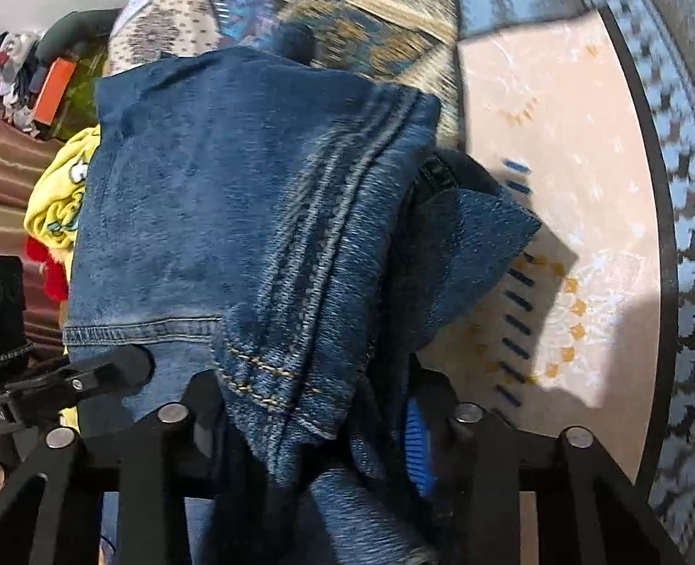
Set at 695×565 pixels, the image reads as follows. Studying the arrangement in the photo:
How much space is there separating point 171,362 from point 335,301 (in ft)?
0.249

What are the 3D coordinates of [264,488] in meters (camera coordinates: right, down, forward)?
(-0.018, 0.049, 0.080)

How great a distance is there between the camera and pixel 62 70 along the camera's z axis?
39.87 inches

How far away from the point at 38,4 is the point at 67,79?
0.527 meters

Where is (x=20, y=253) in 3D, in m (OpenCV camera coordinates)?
(-1.524, -0.094, 1.311)

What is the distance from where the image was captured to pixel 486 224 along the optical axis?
101mm

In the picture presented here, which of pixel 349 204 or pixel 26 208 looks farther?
pixel 26 208

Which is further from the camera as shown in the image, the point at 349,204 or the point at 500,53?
the point at 500,53

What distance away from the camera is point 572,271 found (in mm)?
131

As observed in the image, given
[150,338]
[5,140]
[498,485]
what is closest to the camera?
[498,485]

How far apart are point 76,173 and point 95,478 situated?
1.926ft

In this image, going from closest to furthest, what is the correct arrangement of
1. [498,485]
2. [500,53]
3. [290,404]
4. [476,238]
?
[498,485] < [290,404] < [476,238] < [500,53]

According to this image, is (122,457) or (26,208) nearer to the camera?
(122,457)

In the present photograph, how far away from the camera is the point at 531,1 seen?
0.142m

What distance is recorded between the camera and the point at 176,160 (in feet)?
0.404

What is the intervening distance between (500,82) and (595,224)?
79 millimetres

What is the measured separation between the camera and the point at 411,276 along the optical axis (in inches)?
3.98

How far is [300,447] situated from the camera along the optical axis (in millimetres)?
81

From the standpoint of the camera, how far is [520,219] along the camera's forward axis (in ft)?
0.339

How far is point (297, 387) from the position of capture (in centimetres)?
8.1

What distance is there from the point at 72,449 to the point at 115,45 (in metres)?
0.630

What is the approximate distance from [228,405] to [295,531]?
0.036m

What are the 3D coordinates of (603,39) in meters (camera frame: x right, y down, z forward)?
(0.115, -0.100, 0.114)
